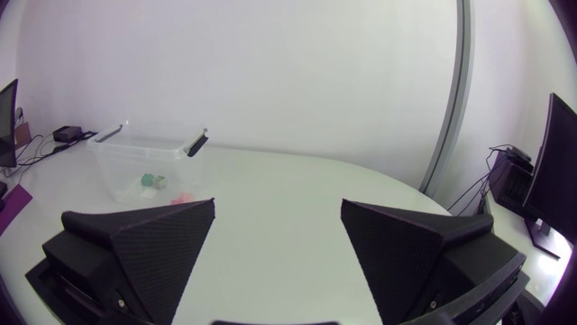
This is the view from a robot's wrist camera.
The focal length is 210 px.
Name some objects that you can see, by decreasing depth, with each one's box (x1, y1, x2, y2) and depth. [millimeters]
1. green object: [152, 175, 167, 190]; 380 mm
2. green object: [141, 173, 154, 186]; 374 mm
3. clear plastic bin: [87, 125, 206, 207]; 318 mm

